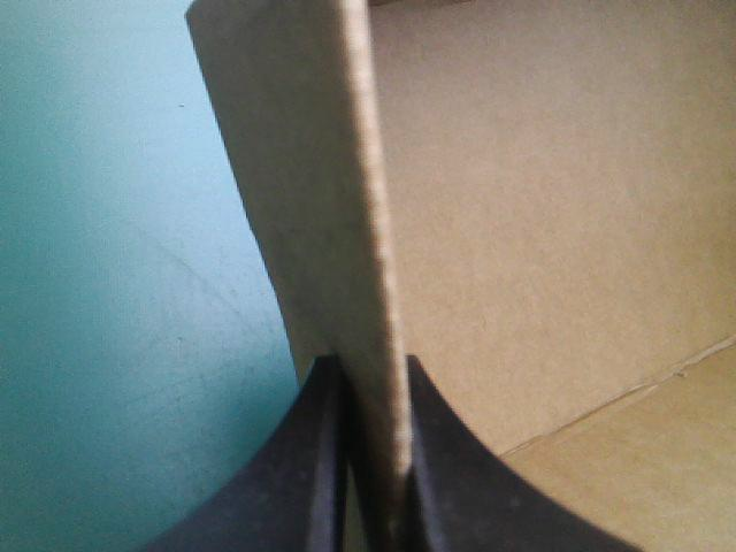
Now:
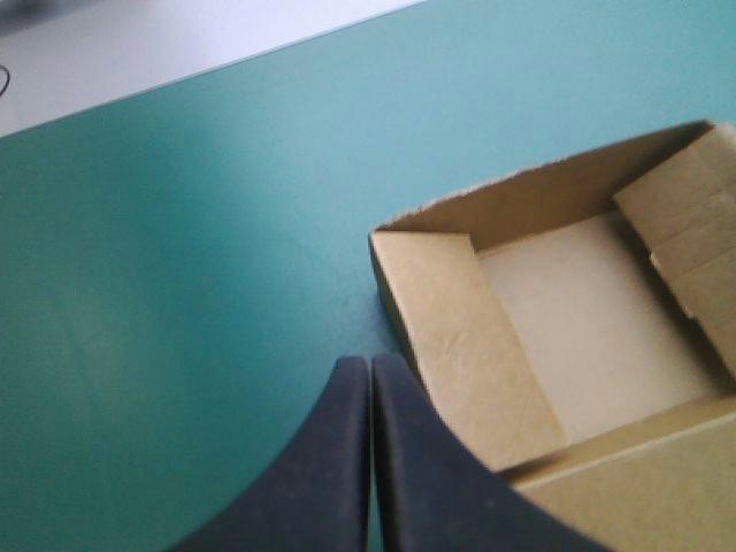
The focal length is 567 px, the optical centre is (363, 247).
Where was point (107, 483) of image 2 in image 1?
out of view
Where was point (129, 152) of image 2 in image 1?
out of view
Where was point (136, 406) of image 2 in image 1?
out of view
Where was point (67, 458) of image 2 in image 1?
out of view
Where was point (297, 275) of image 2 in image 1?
[164, 339]
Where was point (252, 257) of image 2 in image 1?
[92, 302]
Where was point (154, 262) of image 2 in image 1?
out of view
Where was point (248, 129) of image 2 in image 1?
[108, 100]
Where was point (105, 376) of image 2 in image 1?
out of view
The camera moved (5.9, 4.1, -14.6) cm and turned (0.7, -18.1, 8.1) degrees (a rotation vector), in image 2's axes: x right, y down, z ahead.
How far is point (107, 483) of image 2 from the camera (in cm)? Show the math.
Same point in image 1: out of view, so can't triangulate
Estimated depth ≈ 42.4 cm
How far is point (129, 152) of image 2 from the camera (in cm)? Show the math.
Same point in image 1: out of view, so can't triangulate
Estimated depth ≈ 55.2 cm
